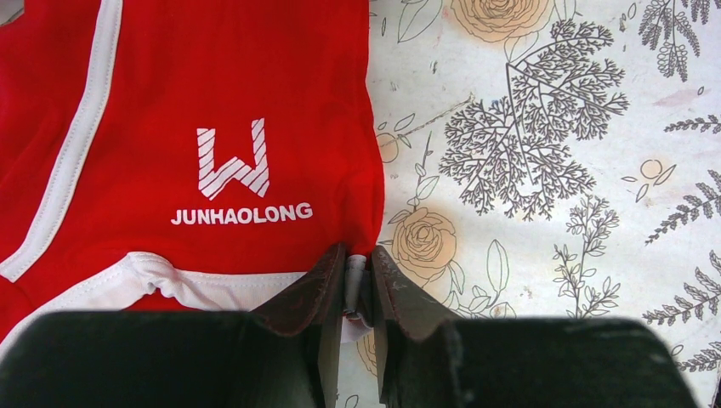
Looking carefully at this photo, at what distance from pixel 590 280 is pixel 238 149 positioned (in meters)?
0.150

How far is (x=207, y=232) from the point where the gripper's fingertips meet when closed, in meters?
0.065

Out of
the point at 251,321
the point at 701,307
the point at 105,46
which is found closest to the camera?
the point at 251,321

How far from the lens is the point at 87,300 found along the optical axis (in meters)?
0.157

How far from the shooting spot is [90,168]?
157 millimetres

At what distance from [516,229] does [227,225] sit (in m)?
0.119

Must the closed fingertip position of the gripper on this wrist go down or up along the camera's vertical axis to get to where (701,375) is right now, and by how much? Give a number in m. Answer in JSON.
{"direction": "down", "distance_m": 0.043}

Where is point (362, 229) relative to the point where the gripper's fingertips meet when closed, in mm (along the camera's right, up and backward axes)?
(2, 10, 6)

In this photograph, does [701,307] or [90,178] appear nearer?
[701,307]

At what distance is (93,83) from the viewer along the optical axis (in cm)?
15.5

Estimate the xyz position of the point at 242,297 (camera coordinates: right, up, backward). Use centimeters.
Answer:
(-5.1, -3.8, -15.5)

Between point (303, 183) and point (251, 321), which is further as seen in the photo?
point (303, 183)

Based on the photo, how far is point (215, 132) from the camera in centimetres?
15.4

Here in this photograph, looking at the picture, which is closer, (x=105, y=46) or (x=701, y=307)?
(x=701, y=307)

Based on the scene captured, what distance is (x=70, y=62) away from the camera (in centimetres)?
15.5

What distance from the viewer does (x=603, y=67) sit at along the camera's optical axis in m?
0.141

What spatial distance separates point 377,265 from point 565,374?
87 millimetres

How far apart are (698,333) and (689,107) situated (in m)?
0.084

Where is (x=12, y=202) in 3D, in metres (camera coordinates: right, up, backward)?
(-0.153, 0.002, -0.158)

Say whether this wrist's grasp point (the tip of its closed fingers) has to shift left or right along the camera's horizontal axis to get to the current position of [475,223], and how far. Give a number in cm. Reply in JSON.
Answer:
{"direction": "right", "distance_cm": 4.8}

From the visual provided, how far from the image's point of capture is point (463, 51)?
0.150 metres

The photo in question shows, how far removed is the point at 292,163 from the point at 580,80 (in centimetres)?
11.9

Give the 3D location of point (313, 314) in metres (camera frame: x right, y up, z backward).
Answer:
(-0.010, -0.023, -0.077)

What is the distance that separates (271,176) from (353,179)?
1.37 inches

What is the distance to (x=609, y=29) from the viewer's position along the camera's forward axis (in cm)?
14.1

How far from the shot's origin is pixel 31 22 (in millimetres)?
153

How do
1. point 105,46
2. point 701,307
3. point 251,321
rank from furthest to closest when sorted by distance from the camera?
point 105,46 > point 701,307 > point 251,321
